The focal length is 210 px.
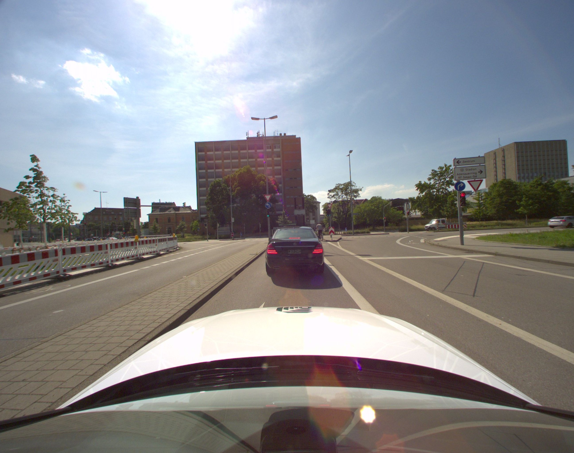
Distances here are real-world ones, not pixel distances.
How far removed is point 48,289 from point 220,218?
5507 centimetres

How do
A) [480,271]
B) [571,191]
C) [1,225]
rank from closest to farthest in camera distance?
[480,271]
[1,225]
[571,191]

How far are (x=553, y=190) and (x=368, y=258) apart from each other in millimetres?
84425

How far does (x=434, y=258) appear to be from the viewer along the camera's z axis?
9328 mm

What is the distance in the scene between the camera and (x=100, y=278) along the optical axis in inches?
295

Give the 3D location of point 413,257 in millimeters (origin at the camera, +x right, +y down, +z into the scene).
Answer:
(5560, 1442, 9754)

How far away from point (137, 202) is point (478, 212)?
2743 inches

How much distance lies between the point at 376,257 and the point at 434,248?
565 centimetres

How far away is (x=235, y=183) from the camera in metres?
65.0

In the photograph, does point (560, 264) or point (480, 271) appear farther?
point (560, 264)

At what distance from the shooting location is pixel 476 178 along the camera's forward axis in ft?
41.6

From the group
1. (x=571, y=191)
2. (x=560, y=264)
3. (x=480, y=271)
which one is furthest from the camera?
(x=571, y=191)

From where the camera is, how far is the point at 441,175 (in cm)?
5393

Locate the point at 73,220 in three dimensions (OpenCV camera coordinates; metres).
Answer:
(-22.01, -0.46, 21.74)

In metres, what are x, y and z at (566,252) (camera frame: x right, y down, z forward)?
(11.18, 1.08, 8.71)

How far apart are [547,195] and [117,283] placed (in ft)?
292

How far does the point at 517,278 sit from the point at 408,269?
256 centimetres

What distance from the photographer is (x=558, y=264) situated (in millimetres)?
7267

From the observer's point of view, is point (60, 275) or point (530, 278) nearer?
point (530, 278)

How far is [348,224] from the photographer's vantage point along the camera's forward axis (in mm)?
68898

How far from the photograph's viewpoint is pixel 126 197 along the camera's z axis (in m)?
25.8

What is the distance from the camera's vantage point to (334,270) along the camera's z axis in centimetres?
720

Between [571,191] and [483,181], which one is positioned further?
[571,191]
